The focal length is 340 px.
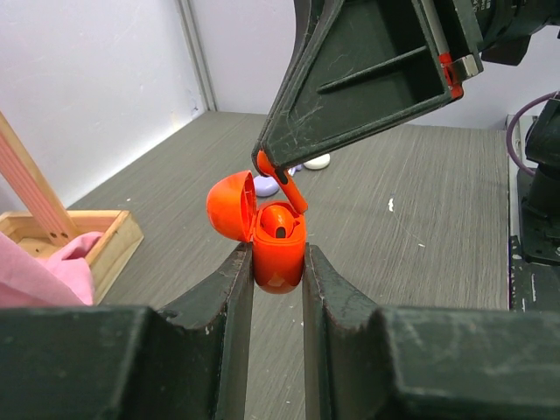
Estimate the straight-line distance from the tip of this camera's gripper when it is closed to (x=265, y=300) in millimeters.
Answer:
267

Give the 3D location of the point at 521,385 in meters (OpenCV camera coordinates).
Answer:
(0.021, 0.015, 0.030)

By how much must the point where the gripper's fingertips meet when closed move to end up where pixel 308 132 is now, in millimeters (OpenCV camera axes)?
(13, -48, -13)

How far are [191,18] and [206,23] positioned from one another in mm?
42

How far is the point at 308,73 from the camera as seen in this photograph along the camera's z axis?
0.449 ft

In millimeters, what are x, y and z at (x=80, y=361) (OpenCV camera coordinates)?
(-18, 14, 31)

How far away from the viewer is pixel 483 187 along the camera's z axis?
0.508 metres

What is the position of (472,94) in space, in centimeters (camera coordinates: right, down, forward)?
(38.6, -23.4, 68.2)

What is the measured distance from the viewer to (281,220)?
0.421 ft

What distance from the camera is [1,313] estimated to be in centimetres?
3.4

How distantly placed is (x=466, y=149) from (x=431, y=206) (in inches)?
7.33

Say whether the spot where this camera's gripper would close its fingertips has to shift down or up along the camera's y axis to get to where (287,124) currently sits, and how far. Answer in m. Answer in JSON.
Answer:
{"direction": "up", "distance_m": 0.051}

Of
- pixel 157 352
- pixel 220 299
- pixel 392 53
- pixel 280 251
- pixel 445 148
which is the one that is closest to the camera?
pixel 157 352

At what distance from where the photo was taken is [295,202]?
0.142m

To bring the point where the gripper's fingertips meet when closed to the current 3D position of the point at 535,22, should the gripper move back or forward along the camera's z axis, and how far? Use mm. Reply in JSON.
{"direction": "forward", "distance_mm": 44}

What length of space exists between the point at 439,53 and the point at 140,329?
6.28 inches

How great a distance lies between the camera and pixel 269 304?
1.303 ft

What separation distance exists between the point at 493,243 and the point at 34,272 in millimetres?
490

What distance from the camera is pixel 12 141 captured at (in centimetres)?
42.6

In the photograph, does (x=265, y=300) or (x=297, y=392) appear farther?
(x=265, y=300)

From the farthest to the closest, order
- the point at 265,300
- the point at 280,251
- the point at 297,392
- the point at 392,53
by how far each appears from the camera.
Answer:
1. the point at 265,300
2. the point at 297,392
3. the point at 392,53
4. the point at 280,251

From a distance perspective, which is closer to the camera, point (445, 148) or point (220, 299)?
point (220, 299)

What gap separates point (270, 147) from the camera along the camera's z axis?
0.133m

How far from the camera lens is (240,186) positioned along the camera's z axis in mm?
127

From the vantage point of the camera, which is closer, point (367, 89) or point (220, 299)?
point (220, 299)

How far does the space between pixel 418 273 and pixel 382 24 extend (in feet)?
1.048

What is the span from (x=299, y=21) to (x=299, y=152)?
0.082 metres
